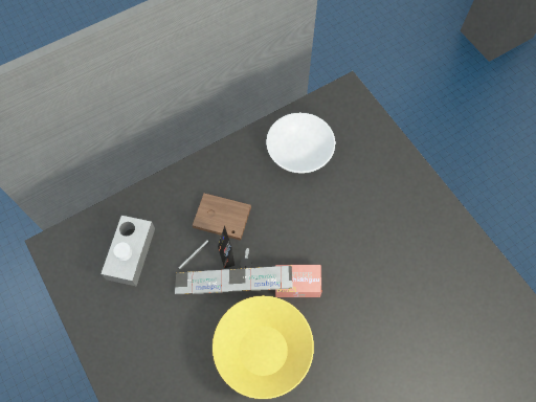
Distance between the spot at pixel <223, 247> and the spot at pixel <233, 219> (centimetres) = 8.2
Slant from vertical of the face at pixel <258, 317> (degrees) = 40
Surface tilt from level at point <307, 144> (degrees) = 1
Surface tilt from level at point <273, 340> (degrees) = 0
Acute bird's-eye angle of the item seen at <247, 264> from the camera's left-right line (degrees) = 85
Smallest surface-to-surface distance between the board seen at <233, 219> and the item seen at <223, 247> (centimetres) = 1.3
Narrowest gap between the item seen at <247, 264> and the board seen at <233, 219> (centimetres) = 2.3
